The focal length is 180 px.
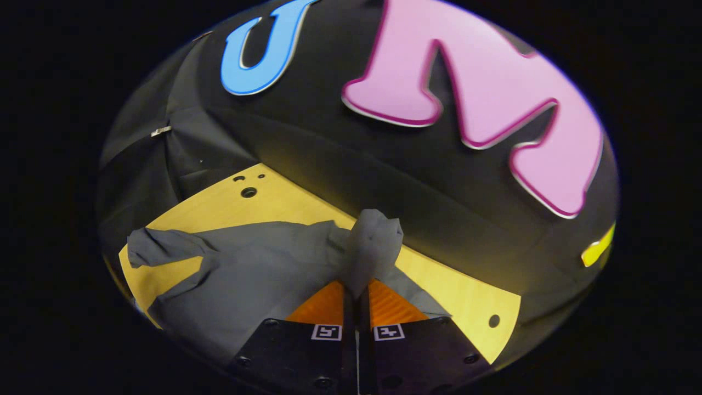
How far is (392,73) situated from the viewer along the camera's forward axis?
0.473ft

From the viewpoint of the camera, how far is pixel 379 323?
0.237 ft

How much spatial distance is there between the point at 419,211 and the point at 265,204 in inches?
16.17

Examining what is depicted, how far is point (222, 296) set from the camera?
0.729 ft

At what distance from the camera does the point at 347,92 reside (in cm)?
18.9

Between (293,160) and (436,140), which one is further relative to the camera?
(293,160)

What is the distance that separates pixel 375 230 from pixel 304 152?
280 millimetres

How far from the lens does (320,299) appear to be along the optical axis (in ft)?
0.330

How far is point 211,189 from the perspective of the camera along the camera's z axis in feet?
1.545

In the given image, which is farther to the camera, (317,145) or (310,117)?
(317,145)

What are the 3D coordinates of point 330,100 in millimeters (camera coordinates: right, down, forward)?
(-32, -167, 217)

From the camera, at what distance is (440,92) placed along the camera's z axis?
13.6 centimetres

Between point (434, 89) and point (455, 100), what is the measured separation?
0.085 ft

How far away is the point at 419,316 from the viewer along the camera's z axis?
7.4 cm

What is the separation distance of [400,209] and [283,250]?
264 millimetres

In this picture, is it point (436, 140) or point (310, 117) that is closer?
point (436, 140)

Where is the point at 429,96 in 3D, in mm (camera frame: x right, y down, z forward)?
(83, -130, 145)

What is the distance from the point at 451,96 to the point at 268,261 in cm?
43.2

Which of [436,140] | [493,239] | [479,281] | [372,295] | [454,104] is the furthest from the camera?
[479,281]

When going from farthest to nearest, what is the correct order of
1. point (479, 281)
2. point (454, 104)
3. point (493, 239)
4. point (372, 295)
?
point (479, 281) > point (493, 239) > point (454, 104) > point (372, 295)

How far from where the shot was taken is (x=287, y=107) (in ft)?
0.875

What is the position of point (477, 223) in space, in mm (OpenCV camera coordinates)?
(202, 39, 233)

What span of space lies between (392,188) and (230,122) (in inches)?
21.39
